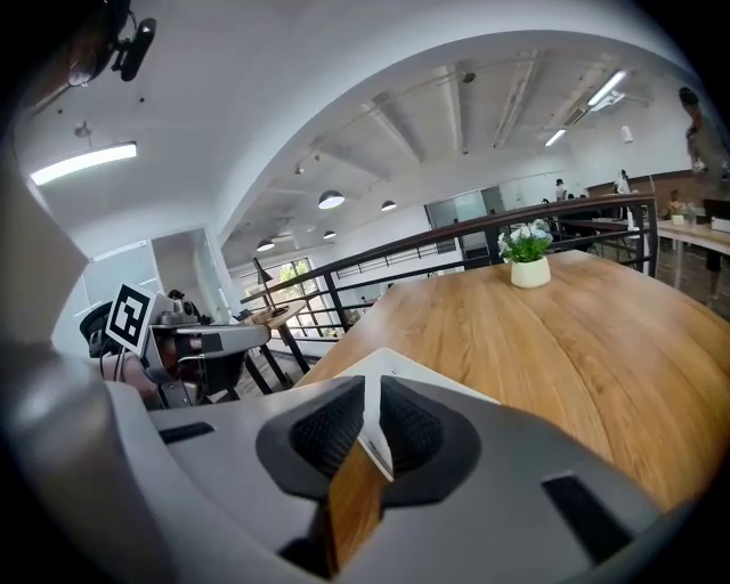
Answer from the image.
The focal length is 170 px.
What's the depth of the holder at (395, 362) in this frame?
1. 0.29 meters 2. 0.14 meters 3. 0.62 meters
1
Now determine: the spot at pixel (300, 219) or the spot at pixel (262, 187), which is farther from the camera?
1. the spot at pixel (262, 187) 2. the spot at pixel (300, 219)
2
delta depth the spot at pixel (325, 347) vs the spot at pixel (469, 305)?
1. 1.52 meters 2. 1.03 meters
1
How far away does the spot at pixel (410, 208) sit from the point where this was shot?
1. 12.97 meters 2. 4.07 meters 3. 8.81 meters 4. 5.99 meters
4
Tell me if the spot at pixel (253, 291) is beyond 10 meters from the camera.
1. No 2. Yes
1
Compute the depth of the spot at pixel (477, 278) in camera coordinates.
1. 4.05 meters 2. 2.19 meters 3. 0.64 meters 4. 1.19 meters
3
